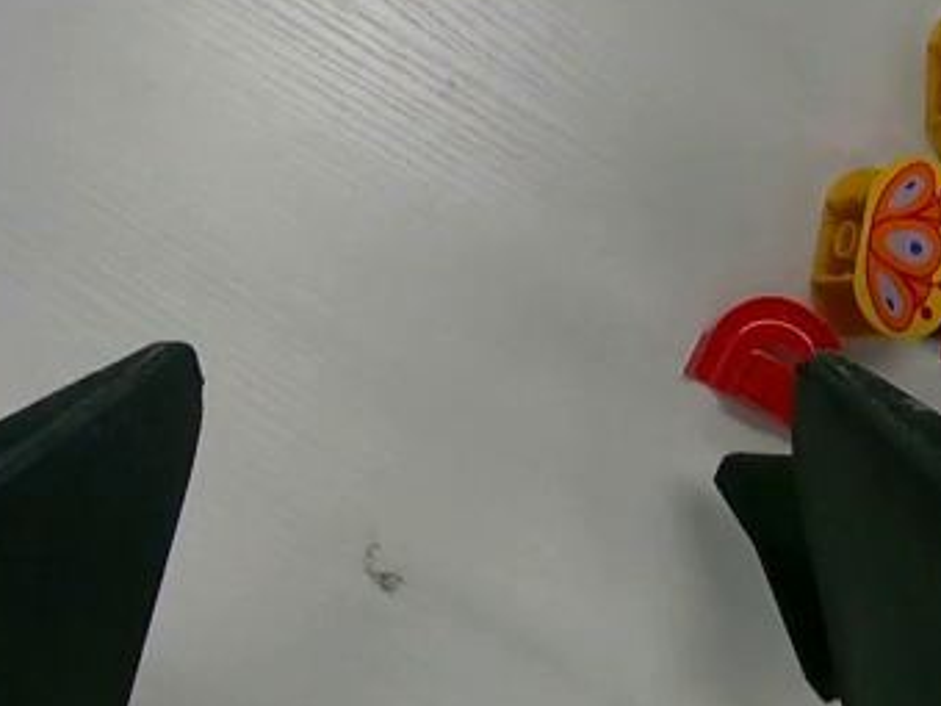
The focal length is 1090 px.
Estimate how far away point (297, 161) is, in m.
0.354
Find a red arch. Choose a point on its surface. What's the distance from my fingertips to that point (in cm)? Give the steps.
Where the fingertips would meet: pixel (488, 369), depth ≈ 14.9 cm
Red arch: pixel (751, 353), depth ≈ 37.2 cm
Forward = object depth − fingertip depth = 37.2 − 14.9 = 22.3 cm
Right of the fingertips ≈ 8.2 cm
Down from the fingertips ≈ 2.0 cm
Total distance = √(forward² + right² + down²) = √(22.3² + 8.2² + 2.0²) = 23.8 cm
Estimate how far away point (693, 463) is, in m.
0.375
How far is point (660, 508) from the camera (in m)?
0.372
